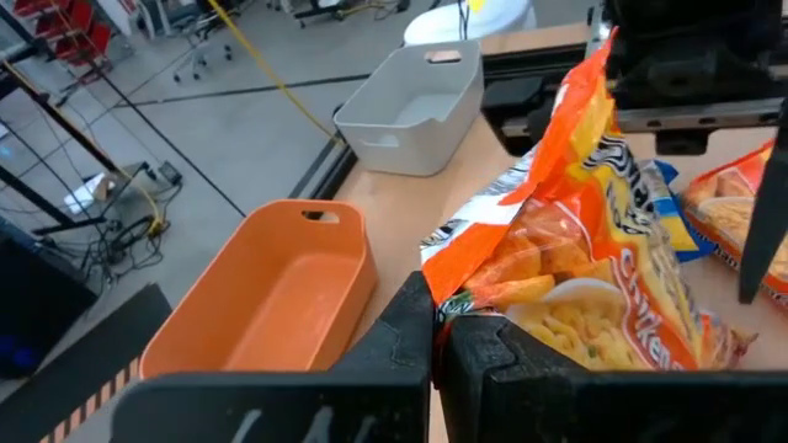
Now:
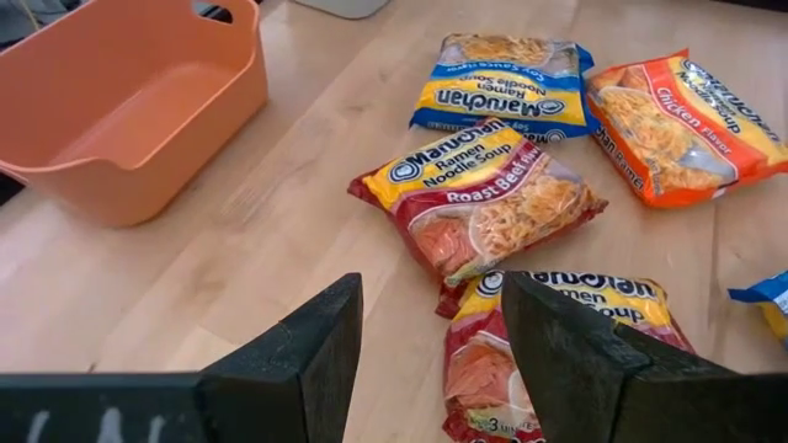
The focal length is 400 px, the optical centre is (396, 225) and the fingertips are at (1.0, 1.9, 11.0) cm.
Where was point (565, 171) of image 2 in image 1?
[702, 310]
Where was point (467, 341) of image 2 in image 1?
out of view
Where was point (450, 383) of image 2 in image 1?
out of view
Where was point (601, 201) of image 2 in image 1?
[750, 337]
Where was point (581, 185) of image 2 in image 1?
[722, 326]
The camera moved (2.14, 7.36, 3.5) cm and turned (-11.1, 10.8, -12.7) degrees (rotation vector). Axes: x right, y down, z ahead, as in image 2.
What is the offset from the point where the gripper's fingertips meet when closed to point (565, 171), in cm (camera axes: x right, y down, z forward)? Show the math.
Same point in image 1: (702, 310)
Lens distortion: small
With the camera's turn undone = (702, 310) rotated by (11.1, -10.8, 12.7) degrees = (576, 275)
Parallax in y = 275 - 171 = 104 px
Pixels from centre = 275 - 225 = 50 px
Depth = (focal length × move down - pixels from centre × move ahead) / parallax = (400 × 7.36 - 50 × 3.5) / 104 = (2944 - 175) / 104 = 2769 / 104 = 26.6 cm
Right of the camera = (x - centre x) × depth / focal length = (565 - 396) × 26.6 / 400 = 11.2 cm
Down from the camera = (y - centre y) × depth / focal length = (171 - 225) × 26.6 / 400 = -3.6 cm
Offset = (right, down, depth) - fingertips = (11.2, -3.6, 26.6) - (1.0, 1.9, 11.0) = (10.2, -5.5, 15.6) cm
Between the fingers? no
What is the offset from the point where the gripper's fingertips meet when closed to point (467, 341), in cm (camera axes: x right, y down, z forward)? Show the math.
Same point in image 1: out of view, so can't triangulate
Depth by eye ≈ 19.4 cm
Right of the camera = (x - centre x) × depth / focal length = (467 - 396) × 19.4 / 400 = 3.4 cm
Down from the camera = (y - centre y) × depth / focal length = (341 - 225) × 19.4 / 400 = 5.6 cm
Offset = (right, down, depth) - fingertips = (3.4, 5.6, 19.4) - (1.0, 1.9, 11.0) = (2.4, 3.7, 8.4) cm
Between the fingers? no
